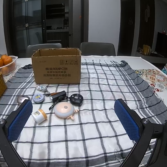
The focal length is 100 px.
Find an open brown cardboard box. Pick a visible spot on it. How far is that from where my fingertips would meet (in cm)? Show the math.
Where the fingertips would meet: at (73, 98), depth ≈ 12.9 cm
Open brown cardboard box: at (57, 70), depth ≈ 46.0 cm
Ahead = object depth − fingertip depth = 46.0 − 12.9 = 33.1 cm
Right of the fingertips ≈ -7.4 cm
Down from the fingertips ≈ -4.2 cm
Distance = √(ahead² + right² + down²) = √(33.1² + (-7.4)² + (-4.2)²) = 34.2 cm
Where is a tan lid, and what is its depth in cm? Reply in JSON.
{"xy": [43, 114], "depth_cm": 29.1}
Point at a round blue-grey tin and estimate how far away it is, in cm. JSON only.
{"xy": [38, 98], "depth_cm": 37.8}
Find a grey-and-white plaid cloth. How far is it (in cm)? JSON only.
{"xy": [87, 129], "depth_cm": 27.4}
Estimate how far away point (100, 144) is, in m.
0.223
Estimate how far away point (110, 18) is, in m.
1.459
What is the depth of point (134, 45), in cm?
263.0
